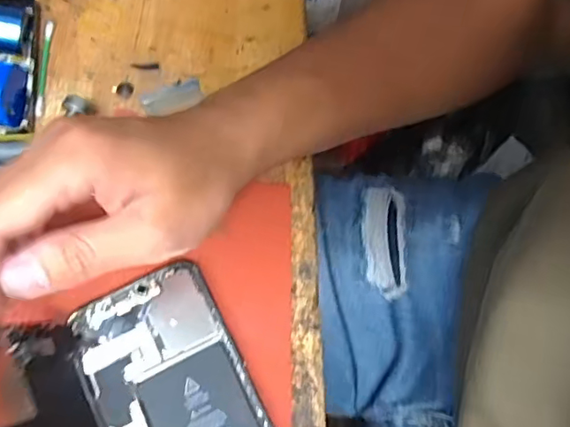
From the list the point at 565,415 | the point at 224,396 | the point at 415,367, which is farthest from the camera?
the point at 415,367

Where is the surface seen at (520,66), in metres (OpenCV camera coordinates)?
(0.140, -0.089, 0.340)

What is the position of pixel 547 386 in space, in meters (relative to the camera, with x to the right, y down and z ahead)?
(0.142, 0.093, 0.332)

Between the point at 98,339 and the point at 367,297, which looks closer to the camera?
the point at 98,339

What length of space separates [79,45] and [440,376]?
35.1 cm

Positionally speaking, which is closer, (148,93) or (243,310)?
(243,310)

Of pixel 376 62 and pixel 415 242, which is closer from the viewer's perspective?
pixel 376 62

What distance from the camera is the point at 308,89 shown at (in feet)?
0.92

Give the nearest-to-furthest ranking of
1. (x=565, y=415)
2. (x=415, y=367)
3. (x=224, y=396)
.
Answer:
(x=224, y=396)
(x=565, y=415)
(x=415, y=367)

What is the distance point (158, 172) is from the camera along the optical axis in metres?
0.23

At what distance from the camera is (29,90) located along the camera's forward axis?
0.32m

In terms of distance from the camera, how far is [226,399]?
275mm

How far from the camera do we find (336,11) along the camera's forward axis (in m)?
0.46

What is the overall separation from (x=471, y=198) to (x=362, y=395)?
188 mm

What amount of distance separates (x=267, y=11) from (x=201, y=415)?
0.822 feet

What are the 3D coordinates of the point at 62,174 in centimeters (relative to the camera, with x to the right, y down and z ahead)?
(-8.8, -1.5, 20.8)

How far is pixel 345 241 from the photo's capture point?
0.48 m

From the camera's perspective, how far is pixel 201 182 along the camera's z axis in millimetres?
242

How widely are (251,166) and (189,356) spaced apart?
10.1cm

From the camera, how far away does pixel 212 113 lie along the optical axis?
0.867 ft

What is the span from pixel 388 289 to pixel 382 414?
95 mm

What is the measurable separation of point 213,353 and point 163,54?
0.19m

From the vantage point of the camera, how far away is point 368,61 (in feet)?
0.98
